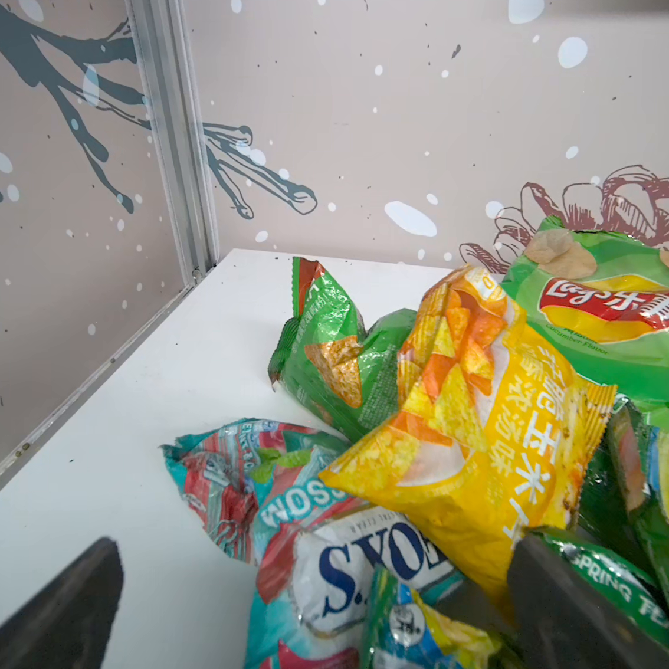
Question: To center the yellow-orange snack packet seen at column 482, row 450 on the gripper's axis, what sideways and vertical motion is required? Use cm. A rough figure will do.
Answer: Right by 7 cm and down by 2 cm

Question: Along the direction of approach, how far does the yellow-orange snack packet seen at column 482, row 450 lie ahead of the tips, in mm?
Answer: 57 mm

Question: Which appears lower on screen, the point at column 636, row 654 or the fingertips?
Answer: The point at column 636, row 654

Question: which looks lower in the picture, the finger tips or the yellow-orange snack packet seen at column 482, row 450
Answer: The finger tips

